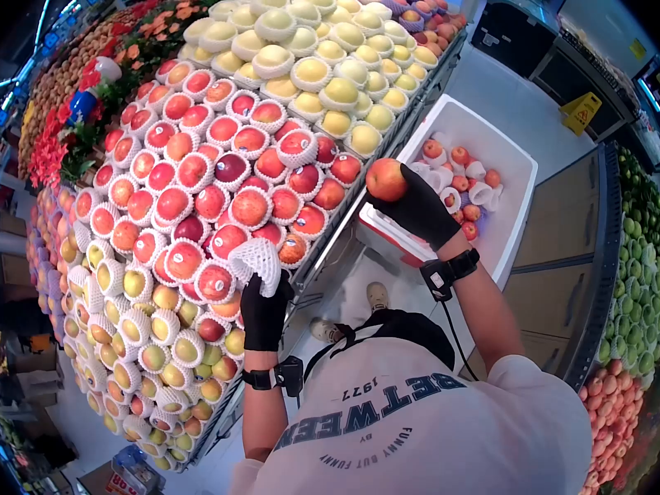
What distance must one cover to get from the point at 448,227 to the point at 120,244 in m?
0.721

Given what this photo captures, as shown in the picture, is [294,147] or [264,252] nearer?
[264,252]

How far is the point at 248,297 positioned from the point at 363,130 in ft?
1.618

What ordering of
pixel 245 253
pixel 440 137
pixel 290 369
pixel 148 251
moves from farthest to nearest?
pixel 440 137
pixel 148 251
pixel 290 369
pixel 245 253

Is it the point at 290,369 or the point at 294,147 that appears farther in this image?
the point at 294,147

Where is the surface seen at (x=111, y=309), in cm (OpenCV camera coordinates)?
(-53.6, 14.3, 43.9)

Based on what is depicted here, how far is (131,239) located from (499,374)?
0.754 m

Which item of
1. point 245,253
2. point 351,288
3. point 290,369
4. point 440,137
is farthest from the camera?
point 351,288

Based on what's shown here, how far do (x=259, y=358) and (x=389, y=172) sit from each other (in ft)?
1.199

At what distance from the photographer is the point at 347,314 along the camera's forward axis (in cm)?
147.8

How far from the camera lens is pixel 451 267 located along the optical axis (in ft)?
1.268

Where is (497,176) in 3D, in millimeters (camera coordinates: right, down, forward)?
(695, -305, 866)

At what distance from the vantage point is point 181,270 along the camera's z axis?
46.0cm

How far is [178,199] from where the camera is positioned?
475 millimetres

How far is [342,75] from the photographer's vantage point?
0.536 meters

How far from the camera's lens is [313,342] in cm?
140.7

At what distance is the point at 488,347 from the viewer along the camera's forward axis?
34.6 centimetres

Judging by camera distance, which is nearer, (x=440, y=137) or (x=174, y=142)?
(x=174, y=142)

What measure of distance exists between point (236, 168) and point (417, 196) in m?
0.394

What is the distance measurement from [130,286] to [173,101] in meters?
0.474

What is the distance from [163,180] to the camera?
506 mm

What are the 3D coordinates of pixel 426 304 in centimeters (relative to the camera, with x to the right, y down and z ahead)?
(57.9, 33.7, 142.8)

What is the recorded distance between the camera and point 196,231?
20.83 inches
